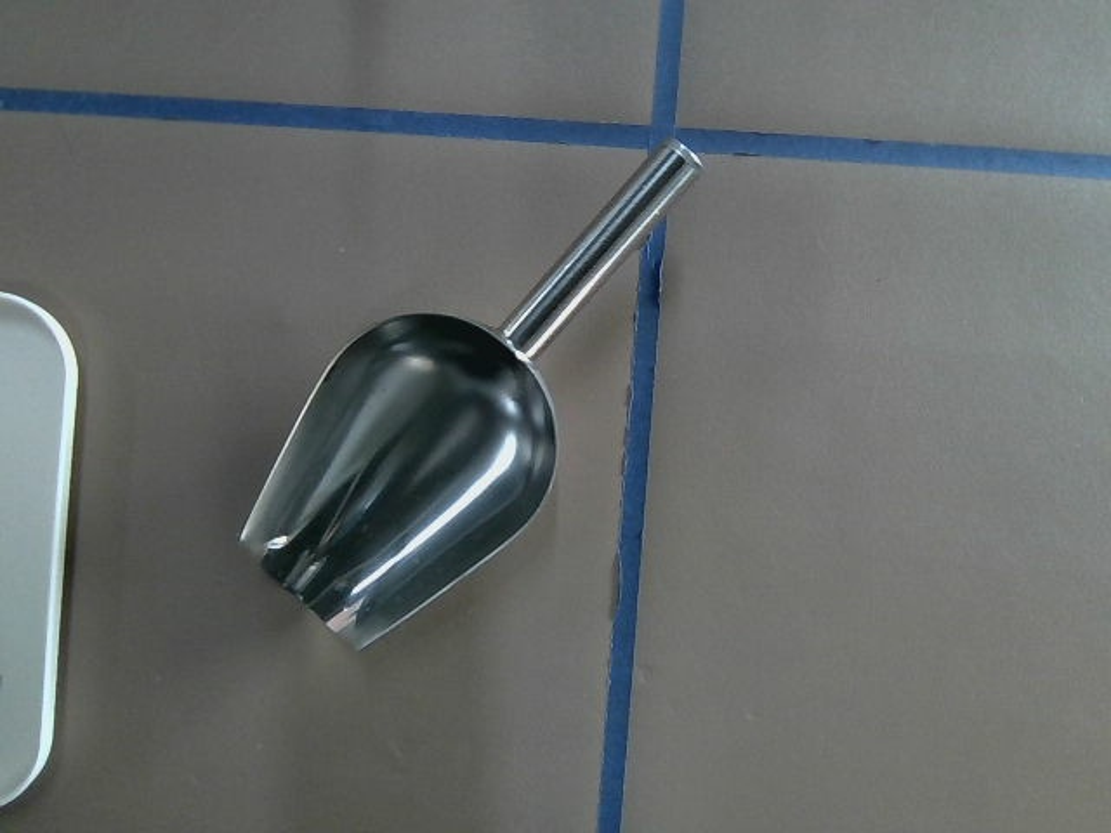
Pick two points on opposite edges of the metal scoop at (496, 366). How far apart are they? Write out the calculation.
Real span: about 23.7 cm
Edges: (294, 595), (689, 149)
Span in the image = sqrt((689 - 294)^2 + (595 - 149)^2) = 596 px
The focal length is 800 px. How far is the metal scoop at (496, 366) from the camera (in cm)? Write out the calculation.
Depth = focal length * real span / span in the image = 800 * 23.7 / 596 = 31.8 cm
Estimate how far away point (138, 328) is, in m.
0.348
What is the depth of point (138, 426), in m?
0.349
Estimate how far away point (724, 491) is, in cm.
34.1
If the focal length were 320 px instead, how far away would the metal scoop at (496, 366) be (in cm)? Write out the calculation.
Depth = focal length * real span / span in the image = 320 * 23.7 / 596 = 12.7 cm
